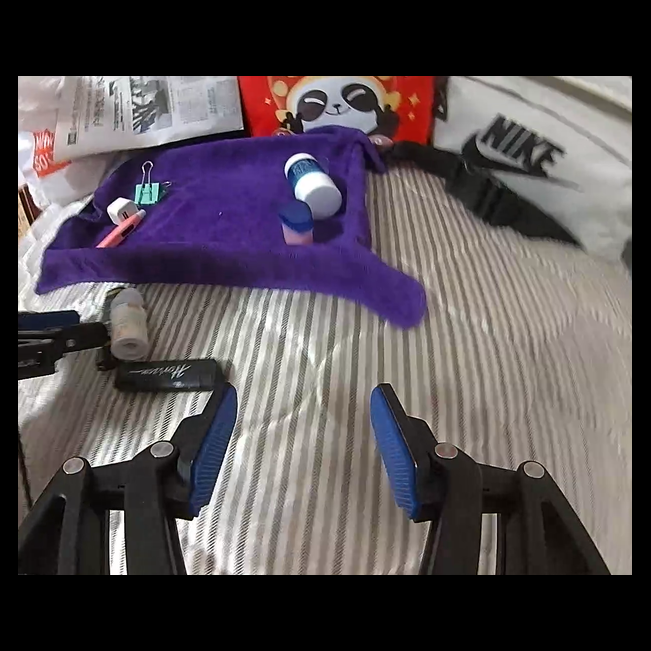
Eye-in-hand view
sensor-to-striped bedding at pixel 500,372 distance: 17.6cm
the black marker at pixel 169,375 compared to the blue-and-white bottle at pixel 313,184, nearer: the black marker
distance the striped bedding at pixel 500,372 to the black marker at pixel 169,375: 21.0cm
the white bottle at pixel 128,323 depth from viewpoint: 18.3cm
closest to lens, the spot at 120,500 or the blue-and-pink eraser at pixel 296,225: the spot at 120,500
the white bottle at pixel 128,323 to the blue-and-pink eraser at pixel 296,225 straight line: 13.9cm
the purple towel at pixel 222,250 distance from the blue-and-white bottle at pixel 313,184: 9.6cm
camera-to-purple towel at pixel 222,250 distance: 20.0cm
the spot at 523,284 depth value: 21.7cm
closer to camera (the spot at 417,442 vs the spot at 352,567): the spot at 417,442
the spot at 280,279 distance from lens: 21.3cm
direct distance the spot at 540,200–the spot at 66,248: 50.8cm
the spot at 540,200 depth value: 24.2cm
